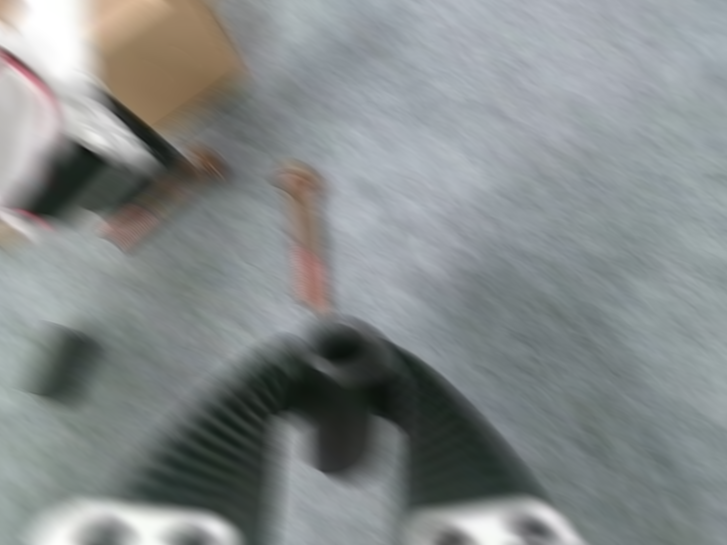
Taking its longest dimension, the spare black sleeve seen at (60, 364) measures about 3 cm.
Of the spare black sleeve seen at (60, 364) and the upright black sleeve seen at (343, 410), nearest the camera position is the upright black sleeve.
